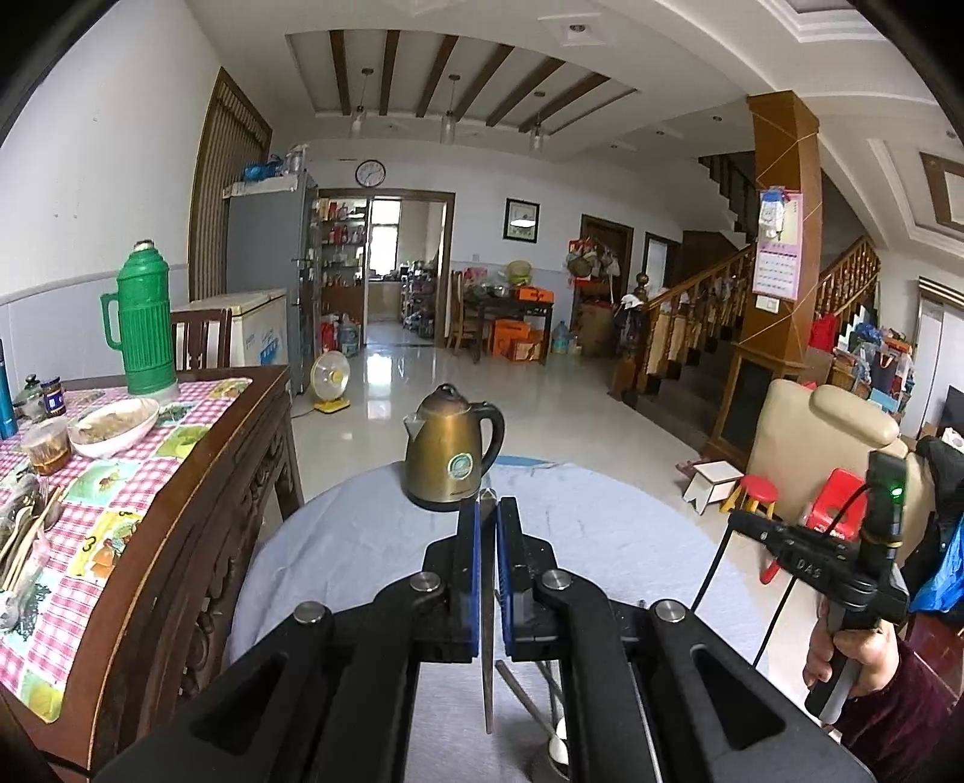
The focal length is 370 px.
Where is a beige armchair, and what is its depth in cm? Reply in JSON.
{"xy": [781, 458], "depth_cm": 142.3}
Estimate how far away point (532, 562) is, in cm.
8.5
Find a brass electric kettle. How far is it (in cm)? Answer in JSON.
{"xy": [446, 463], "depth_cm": 64.8}
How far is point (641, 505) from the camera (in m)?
0.728
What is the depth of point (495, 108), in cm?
265.8
